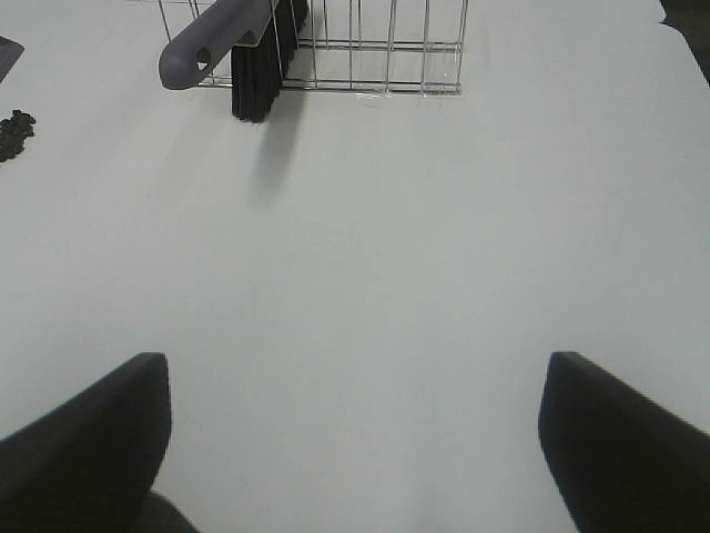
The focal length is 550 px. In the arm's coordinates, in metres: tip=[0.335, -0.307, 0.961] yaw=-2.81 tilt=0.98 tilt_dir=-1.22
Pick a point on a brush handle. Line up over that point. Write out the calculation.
Brush handle: pixel (227, 22)
Where the gripper would land: below the picture
Gap right in the picture ≈ -0.095 m
Gap up in the picture ≈ 0.344 m
Picture right, in the arm's axes = (cos(yaw), sin(yaw)) = (cos(-2.81), sin(-2.81)) = (-0.946, -0.326)
Picture up, in the arm's axes = (-sin(yaw), cos(yaw)) = (0.326, -0.946)
Move = gap right × picture right + gap up × picture up = -0.095 × (-0.946, -0.326) + 0.344 × (0.326, -0.946) = (0.202, -0.294) m
Goal = tip + move = (0.335, -0.307) + (0.202, -0.294) = (0.537, -0.601) m
Length of the move = √(0.202² + (-0.294)²) = 0.357 m
Lined up before the move (within 0.02 m)? 0.357 ≥ 0.02, so no
